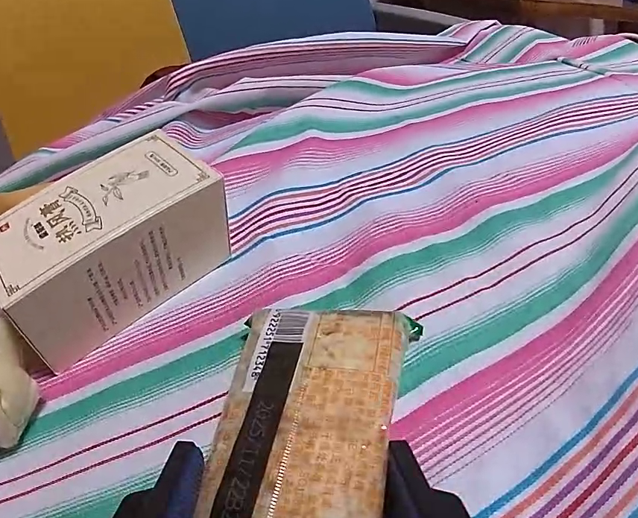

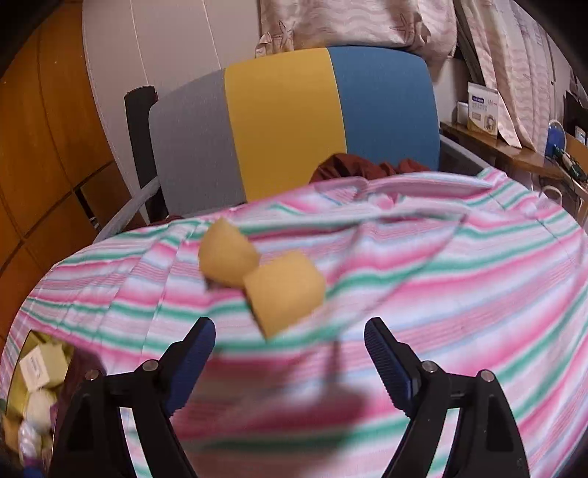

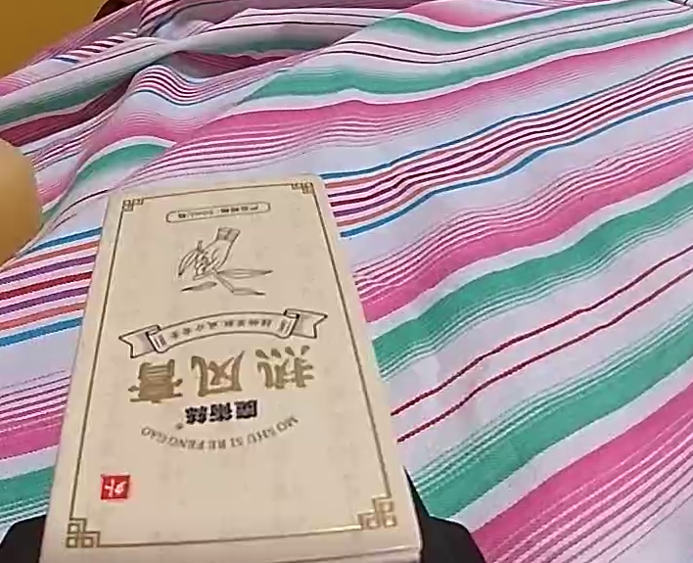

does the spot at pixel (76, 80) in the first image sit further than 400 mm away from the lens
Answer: yep
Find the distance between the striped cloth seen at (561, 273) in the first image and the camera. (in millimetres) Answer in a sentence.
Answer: The depth of the striped cloth seen at (561, 273) in the first image is 170 mm.
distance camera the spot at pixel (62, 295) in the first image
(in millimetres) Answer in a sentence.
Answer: Along the camera's viewing axis, the spot at pixel (62, 295) in the first image is 143 mm out.
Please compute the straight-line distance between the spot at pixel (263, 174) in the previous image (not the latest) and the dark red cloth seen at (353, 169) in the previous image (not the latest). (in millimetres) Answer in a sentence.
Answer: The estimated distance from the dark red cloth seen at (353, 169) in the previous image (not the latest) to the spot at pixel (263, 174) in the previous image (not the latest) is 379 mm.
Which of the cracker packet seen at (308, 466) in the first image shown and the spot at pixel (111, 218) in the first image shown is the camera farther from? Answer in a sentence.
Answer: Comparing the cracker packet seen at (308, 466) in the first image shown with the spot at pixel (111, 218) in the first image shown, the object at greater depth is the spot at pixel (111, 218) in the first image shown.
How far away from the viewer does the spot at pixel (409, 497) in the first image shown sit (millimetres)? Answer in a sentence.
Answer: The spot at pixel (409, 497) in the first image shown is at a depth of 86 mm.
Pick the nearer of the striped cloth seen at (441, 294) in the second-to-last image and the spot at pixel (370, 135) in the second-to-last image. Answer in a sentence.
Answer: Between the striped cloth seen at (441, 294) in the second-to-last image and the spot at pixel (370, 135) in the second-to-last image, the lens is nearest to the striped cloth seen at (441, 294) in the second-to-last image.
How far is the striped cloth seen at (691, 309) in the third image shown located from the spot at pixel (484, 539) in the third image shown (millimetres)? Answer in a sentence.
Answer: The striped cloth seen at (691, 309) in the third image shown and the spot at pixel (484, 539) in the third image shown sit about 99 mm from each other.
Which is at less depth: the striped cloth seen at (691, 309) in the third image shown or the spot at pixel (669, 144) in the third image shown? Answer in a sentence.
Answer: For the striped cloth seen at (691, 309) in the third image shown versus the spot at pixel (669, 144) in the third image shown, closer to the camera is the striped cloth seen at (691, 309) in the third image shown.
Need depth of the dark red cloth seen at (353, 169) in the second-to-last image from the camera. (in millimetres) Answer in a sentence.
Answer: Along the camera's viewing axis, the dark red cloth seen at (353, 169) in the second-to-last image is 470 mm out.
